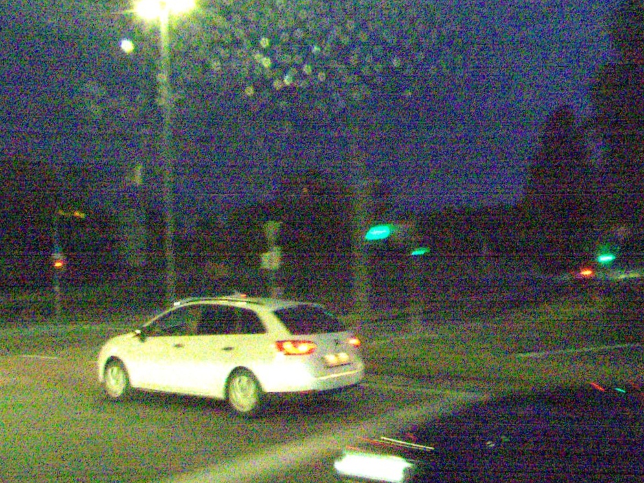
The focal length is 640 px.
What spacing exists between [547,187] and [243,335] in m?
27.3

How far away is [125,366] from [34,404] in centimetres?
131

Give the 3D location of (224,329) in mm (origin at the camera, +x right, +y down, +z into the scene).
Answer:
(-1290, 1140, 8597)

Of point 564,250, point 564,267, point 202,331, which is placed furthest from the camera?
point 564,267

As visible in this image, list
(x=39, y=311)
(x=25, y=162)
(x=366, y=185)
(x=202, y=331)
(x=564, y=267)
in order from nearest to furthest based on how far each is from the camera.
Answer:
(x=202, y=331) < (x=366, y=185) < (x=564, y=267) < (x=39, y=311) < (x=25, y=162)

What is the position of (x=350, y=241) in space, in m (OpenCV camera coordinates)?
(2.90, 0.01, 63.09)

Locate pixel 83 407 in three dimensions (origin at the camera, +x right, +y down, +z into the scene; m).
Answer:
(-3.13, 2.12, 8.61)

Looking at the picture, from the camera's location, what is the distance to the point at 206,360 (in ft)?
26.7

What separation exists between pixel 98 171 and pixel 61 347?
36.2 m

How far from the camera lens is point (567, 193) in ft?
105

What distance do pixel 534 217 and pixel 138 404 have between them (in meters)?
27.3

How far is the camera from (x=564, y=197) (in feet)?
103

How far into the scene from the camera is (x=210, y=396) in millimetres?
8186

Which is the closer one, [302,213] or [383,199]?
[383,199]

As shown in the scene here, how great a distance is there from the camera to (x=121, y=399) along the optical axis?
911 cm

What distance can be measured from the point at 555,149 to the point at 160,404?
96.7 ft

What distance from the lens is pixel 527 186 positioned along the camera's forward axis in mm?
34891

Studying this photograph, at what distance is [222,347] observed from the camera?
7.98 meters

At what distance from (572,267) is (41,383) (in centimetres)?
2828

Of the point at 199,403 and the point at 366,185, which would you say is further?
the point at 366,185

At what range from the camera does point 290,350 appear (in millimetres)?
7403

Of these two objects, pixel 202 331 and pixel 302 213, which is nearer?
pixel 202 331

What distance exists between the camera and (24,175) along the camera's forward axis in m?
50.0
